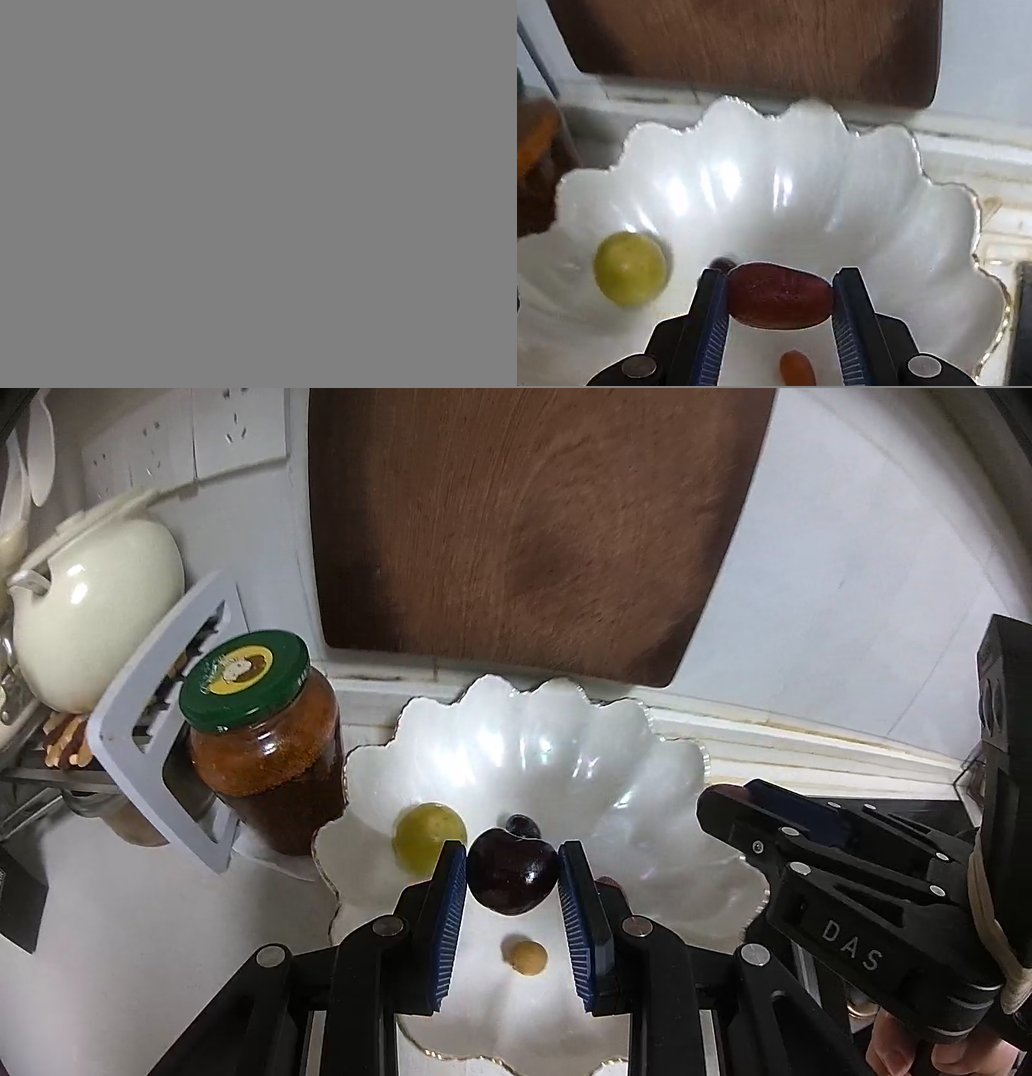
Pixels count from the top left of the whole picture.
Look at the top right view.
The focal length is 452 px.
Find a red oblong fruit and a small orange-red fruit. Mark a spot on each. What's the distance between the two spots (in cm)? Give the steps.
Red oblong fruit: at (781, 297), depth ≈ 11.8 cm
Small orange-red fruit: at (797, 376), depth ≈ 22.3 cm
Offset across the image ≈ 8.0 cm
Depth offset = 22.3 - 11.8 = 10.5 cm
Distance = √(offset across the image² + depth offset²) = √(8.0² + 10.5²) = 13.2 cm
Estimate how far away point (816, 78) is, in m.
0.252
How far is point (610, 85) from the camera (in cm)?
38.7
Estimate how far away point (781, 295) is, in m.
0.119
